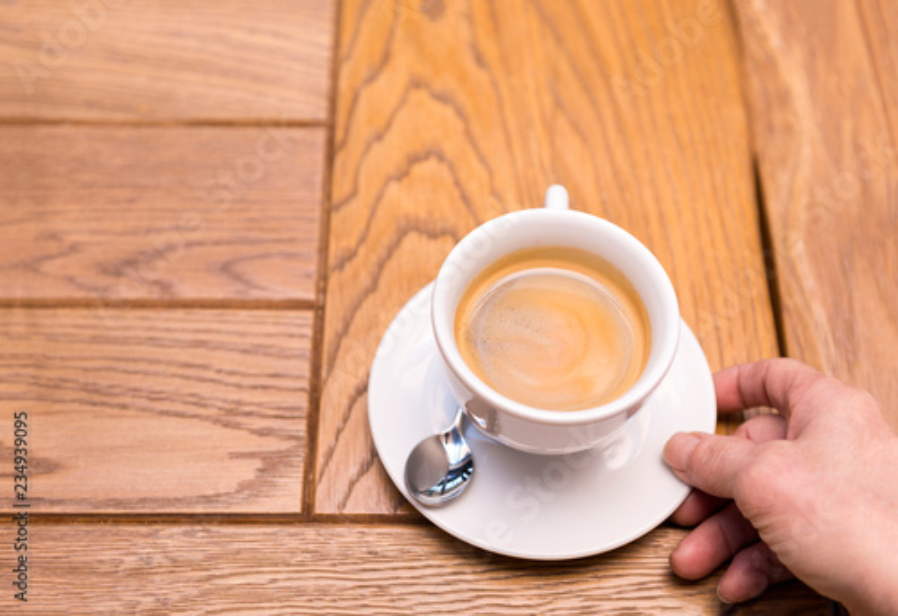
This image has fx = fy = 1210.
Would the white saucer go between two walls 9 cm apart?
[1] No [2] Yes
1

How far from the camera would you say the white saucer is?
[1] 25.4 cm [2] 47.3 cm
2

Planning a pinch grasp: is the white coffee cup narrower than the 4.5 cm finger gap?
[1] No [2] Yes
1

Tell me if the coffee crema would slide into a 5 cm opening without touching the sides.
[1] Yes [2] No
2

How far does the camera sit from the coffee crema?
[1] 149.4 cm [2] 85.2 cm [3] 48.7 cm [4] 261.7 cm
3

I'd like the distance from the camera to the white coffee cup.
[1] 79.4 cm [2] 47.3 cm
2

